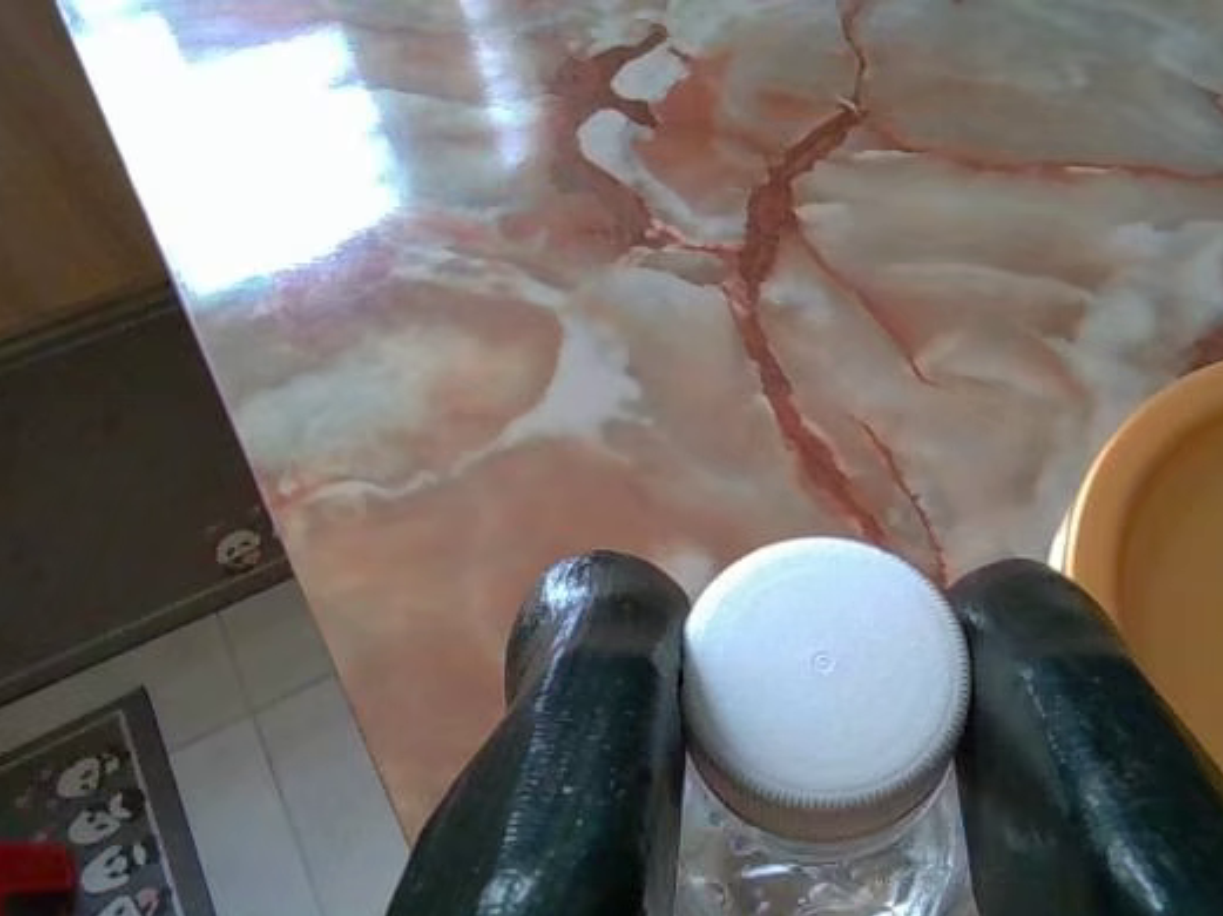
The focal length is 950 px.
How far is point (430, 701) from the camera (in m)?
0.221
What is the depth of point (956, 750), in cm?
9.3
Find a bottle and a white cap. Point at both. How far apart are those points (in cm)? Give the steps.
Bottle: at (822, 846), depth ≈ 9.1 cm
White cap: at (827, 663), depth ≈ 9.0 cm
Difference across the image ≈ 1.8 cm
Depth difference = 9.1 − 9.0 = 0.1 cm
Total distance = √(difference across the image² + depth difference²) = √(1.8² + 0.1²) = 1.8 cm
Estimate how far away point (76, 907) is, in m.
0.877
